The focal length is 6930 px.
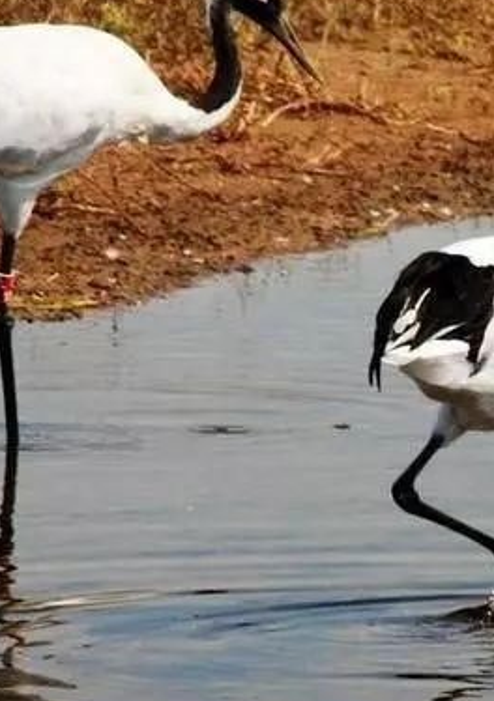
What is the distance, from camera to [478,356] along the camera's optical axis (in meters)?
14.2

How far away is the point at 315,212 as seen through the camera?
22.6 metres

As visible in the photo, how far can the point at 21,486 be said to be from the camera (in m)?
16.6

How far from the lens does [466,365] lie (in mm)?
14176

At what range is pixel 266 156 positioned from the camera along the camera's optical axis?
2353 cm

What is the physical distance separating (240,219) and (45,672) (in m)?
9.12

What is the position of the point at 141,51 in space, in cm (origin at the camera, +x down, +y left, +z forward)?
(-106, 38, 2464)

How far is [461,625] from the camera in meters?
14.4

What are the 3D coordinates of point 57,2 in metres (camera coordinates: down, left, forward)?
(-1.27, 0.69, 25.24)

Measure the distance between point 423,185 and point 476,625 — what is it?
362 inches

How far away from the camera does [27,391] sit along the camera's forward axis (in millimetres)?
18757

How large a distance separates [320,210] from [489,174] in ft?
4.42

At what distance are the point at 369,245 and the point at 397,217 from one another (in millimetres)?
672

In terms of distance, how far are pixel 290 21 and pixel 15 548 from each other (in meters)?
10.6

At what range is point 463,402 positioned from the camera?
14746mm

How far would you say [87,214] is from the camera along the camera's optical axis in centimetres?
2222

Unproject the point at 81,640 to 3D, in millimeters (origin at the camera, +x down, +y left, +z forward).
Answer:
(576, 329, 13772)

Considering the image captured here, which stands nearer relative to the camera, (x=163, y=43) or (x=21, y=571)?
(x=21, y=571)

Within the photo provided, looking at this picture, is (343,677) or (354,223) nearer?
(343,677)

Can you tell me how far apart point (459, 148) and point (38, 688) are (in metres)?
11.3
